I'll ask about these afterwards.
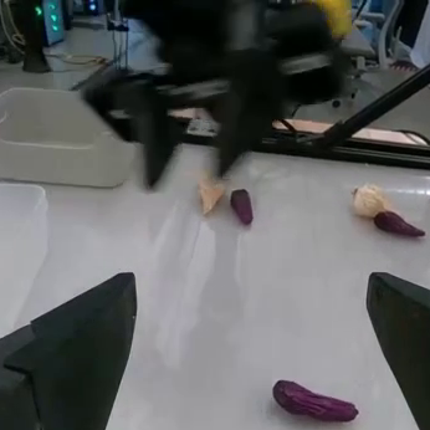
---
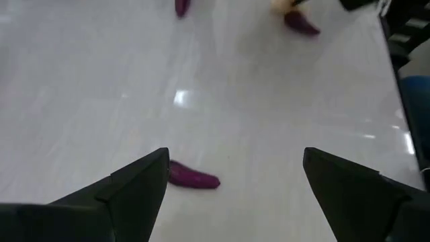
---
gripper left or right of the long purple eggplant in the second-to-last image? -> left
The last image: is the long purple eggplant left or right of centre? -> right
